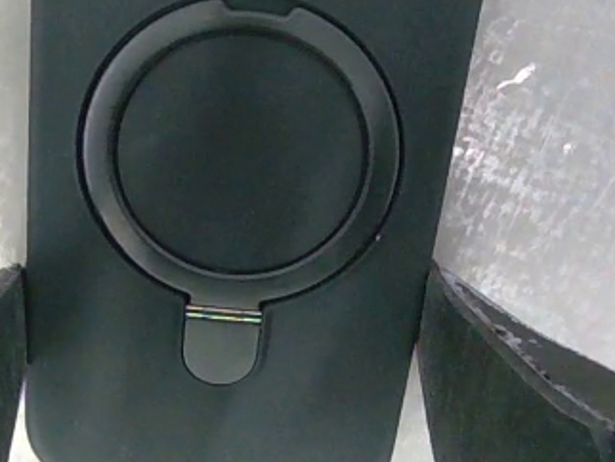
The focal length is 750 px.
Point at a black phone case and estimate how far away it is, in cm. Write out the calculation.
Location: (249, 71)
Opposite edges: (31, 100), (457, 112)
Apparent span = √((457 − 31)² + (112 − 100)²) = 426 px
Real span ≈ 7.4 cm
Distance from the camera = focal length × real span ÷ apparent span = 750 × 7.4 ÷ 426 = 13.0 cm
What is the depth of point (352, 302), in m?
0.14
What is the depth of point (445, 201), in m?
0.15
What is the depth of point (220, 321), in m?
0.15
